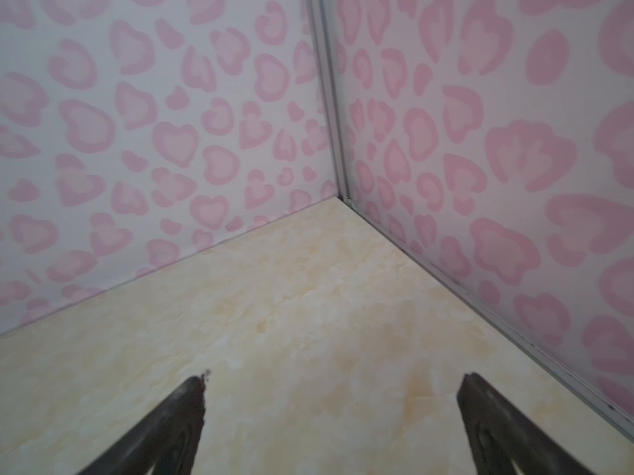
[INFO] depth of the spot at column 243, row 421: 27.9 cm
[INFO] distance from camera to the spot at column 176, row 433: 7.9 cm
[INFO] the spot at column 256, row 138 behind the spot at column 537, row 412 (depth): 30.8 cm
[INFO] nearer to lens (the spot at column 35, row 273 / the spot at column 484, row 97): the spot at column 484, row 97
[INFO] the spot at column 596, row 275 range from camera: 23.5 cm
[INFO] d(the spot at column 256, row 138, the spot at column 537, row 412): 55.0 cm
